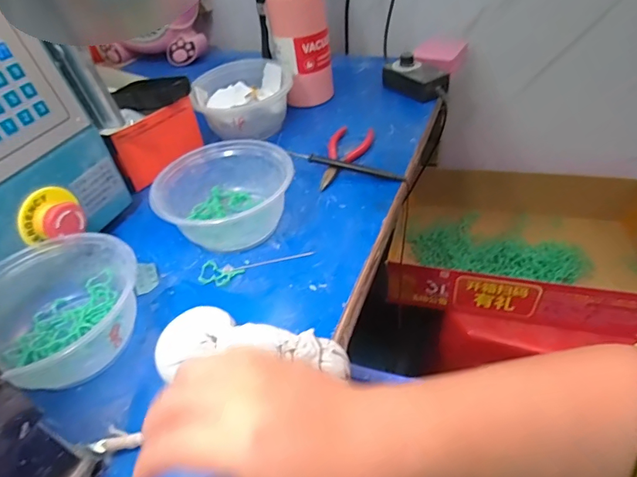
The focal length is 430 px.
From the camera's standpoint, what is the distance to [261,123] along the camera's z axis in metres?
0.558

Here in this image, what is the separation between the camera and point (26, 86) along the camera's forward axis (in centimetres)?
35.7

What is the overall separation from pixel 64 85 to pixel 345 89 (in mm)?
405

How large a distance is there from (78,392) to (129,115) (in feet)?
1.109

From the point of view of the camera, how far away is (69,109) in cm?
39.2

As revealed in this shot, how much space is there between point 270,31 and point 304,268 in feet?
1.203

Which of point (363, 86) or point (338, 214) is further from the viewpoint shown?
point (363, 86)

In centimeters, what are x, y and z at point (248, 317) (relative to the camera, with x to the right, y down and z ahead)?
(-5.9, 6.7, 36.2)

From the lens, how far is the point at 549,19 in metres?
0.706

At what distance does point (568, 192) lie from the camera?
2.518 ft

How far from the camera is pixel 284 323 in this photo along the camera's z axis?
0.354m

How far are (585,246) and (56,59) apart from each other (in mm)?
819

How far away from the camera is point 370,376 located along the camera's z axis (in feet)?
1.243

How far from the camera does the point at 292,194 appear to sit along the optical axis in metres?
0.479

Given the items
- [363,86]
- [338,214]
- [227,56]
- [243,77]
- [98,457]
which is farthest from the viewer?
[227,56]

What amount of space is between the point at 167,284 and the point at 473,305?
1.497 feet

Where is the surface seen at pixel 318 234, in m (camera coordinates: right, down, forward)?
(0.000, -0.004, 0.425)

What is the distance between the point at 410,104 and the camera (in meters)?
0.609

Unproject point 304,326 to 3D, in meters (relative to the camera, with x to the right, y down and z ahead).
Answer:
(-0.012, 0.072, 0.350)

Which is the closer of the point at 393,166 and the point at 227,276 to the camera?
the point at 227,276

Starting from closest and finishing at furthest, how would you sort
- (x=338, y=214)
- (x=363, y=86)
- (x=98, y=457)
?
(x=98, y=457) < (x=338, y=214) < (x=363, y=86)

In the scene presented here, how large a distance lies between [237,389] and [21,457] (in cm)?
13.5

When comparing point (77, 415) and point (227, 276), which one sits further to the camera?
point (227, 276)
